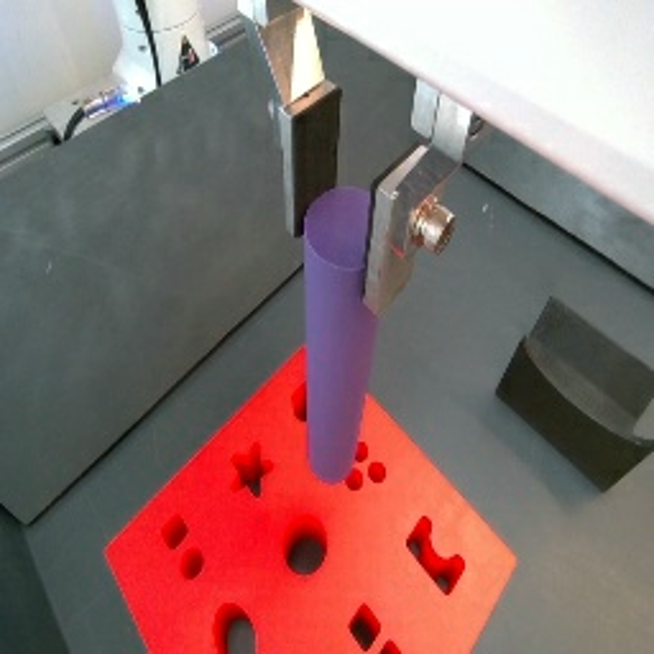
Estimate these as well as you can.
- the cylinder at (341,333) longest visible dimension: 15.5cm
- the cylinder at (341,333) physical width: 2.9cm
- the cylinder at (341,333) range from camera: 16.8cm
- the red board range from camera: 30.3cm
